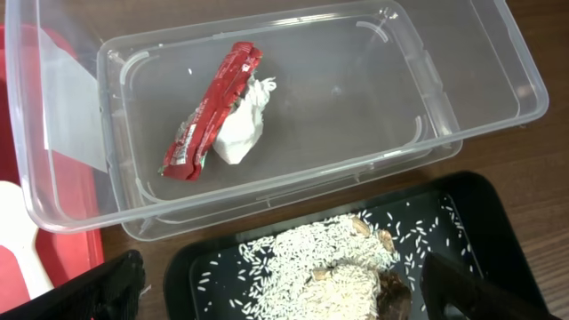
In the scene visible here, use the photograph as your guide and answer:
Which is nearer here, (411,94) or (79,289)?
(79,289)

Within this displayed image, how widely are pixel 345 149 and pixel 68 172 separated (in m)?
0.211

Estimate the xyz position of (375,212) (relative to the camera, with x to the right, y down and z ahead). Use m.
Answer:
(0.083, 0.048, 0.256)

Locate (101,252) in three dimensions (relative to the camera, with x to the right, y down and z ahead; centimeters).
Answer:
(-13.3, 6.9, 21.1)

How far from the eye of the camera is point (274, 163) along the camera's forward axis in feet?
0.846

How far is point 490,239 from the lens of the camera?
0.243m

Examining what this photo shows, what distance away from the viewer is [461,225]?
0.263m

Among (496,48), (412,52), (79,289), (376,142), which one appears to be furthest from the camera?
(412,52)

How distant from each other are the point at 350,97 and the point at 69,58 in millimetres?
232

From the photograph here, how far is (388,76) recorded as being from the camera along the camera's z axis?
0.296 m

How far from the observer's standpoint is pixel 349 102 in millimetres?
284

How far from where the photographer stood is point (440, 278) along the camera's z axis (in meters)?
0.084

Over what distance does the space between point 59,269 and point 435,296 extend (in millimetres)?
249

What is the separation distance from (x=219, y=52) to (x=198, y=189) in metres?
0.135

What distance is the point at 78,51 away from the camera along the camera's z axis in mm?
216

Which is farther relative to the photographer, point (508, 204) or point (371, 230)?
point (508, 204)

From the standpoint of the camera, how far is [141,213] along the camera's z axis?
0.460ft

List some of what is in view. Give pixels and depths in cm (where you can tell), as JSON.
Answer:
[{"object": "red wrapper", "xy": [208, 112], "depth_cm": 22.1}, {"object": "clear tub", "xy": [499, 53]}, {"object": "black tray", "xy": [463, 213], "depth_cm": 26.1}]
